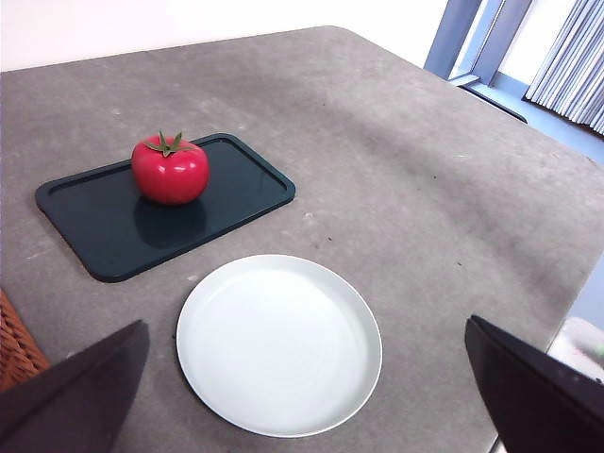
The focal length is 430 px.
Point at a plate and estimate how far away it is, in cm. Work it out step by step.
Location: (278, 344)
Edges: (176, 345), (381, 345)
Size in the image = 381 - 176 = 205 px
True size ≈ 18.6 cm
Distance from the camera = focal length × true size / size in the image = 430 × 18.6 / 205 = 39.0 cm
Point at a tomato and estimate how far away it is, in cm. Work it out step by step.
Location: (170, 170)
Edges: (170, 137), (170, 204)
Size in the image = 204 - 137 = 67 px
True size ≈ 7.7 cm
Distance from the camera = focal length × true size / size in the image = 430 × 7.7 / 67 = 49.4 cm
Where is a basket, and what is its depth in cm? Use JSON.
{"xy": [14, 344], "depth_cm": 28.5}
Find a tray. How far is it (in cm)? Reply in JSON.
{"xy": [226, 203], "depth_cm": 52.8}
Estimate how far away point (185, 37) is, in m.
0.84
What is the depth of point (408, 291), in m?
0.49
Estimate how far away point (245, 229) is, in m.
0.51
